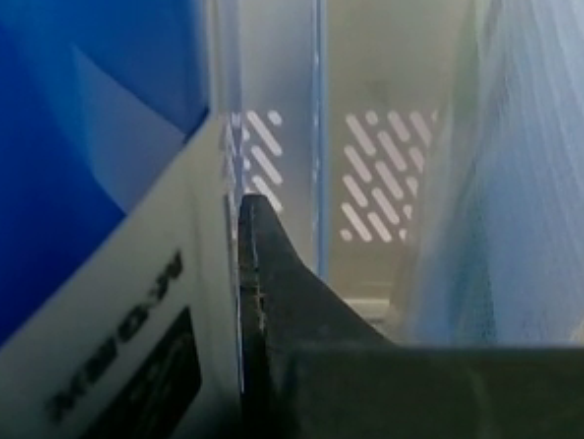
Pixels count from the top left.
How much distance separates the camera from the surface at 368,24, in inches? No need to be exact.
12 inches
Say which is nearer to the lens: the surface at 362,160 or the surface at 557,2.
the surface at 557,2
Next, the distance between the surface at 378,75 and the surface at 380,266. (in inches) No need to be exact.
4 inches
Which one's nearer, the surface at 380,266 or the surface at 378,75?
the surface at 378,75
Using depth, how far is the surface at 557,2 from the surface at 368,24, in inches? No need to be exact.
5 inches
